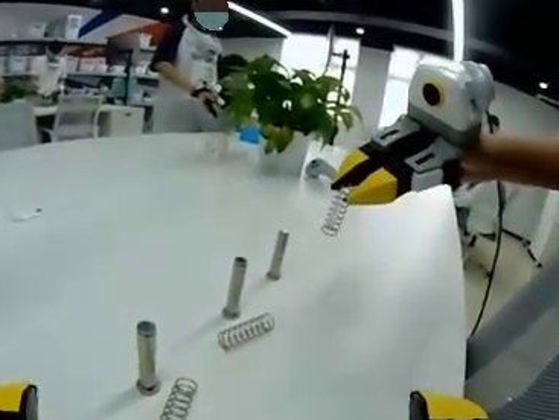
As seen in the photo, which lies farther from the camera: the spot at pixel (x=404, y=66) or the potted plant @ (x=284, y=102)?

spot at pixel (x=404, y=66)

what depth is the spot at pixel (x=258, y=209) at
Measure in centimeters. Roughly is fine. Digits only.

58

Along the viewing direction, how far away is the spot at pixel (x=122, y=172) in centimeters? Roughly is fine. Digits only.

65

